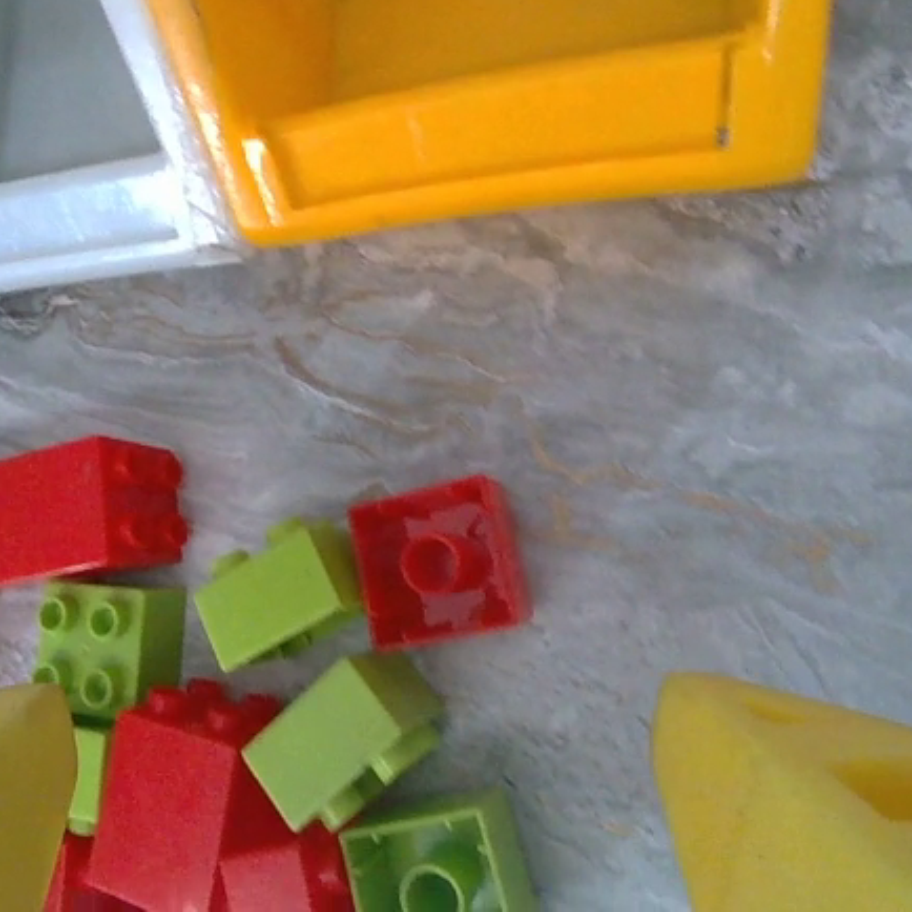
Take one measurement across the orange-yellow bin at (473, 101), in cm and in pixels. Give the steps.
Physical span ~ 12.1 cm
Edge pixels: (175, 73), (820, 73)
Apparent span = 820 - 175 = 645 px
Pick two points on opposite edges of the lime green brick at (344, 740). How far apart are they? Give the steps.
Physical span ~ 4.1 cm
Edge pixels: (273, 800), (419, 677)
Apparent span = sqrt((419 - 273)**2 + (800 - 677)**2) = 191 px
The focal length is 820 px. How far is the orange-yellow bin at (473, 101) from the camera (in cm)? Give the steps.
Distance from the camera = focal length * physical span / apparent span = 820 * 12.1 / 645 = 15.4 cm
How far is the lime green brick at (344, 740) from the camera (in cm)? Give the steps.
Distance from the camera = focal length * physical span / apparent span = 820 * 4.1 / 191 = 17.6 cm
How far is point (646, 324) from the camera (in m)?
0.187
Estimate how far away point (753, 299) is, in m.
0.179
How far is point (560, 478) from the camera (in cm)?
18.8
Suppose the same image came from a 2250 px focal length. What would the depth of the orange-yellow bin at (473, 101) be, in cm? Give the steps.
Distance from the camera = focal length * physical span / apparent span = 2250 * 12.1 / 645 = 42.2 cm
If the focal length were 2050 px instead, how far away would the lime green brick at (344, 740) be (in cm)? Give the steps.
Distance from the camera = focal length * physical span / apparent span = 2050 * 4.1 / 191 = 44.0 cm
